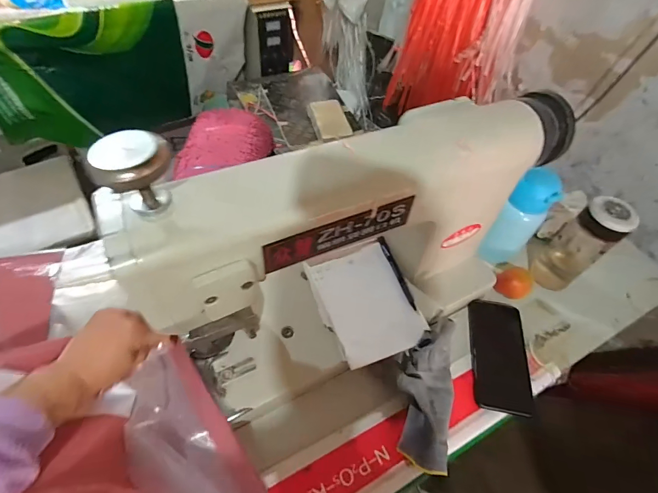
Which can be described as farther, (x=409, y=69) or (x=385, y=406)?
(x=409, y=69)

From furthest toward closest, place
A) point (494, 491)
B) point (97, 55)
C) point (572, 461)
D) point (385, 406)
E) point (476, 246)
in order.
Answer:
point (97, 55) > point (494, 491) > point (572, 461) > point (476, 246) > point (385, 406)

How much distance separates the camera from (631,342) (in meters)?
0.840

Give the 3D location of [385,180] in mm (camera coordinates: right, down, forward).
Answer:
(53, -61, 327)

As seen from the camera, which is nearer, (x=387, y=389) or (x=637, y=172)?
(x=387, y=389)

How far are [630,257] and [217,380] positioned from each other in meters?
0.716

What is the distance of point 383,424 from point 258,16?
1.431m

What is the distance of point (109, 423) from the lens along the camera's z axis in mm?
377

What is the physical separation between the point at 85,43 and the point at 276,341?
131.4cm

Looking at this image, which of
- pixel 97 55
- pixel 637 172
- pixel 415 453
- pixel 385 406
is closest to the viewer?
pixel 415 453

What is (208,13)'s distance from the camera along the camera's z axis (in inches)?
50.35

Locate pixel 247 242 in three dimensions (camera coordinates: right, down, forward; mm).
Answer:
(-68, -3, 295)

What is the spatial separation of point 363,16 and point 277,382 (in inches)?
49.19

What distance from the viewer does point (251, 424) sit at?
448 millimetres

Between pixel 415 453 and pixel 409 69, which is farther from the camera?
pixel 409 69

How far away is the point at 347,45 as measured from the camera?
1366mm

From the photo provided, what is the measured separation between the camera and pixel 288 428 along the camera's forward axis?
45.4 cm

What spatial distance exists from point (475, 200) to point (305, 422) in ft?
1.221

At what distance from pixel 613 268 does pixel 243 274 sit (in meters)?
0.652

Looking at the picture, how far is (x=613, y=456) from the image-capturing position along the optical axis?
0.764m

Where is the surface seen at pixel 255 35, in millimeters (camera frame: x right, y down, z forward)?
(-287, -820, 1374)

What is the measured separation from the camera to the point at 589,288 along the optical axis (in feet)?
2.052

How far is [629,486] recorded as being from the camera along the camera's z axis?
2.364 ft
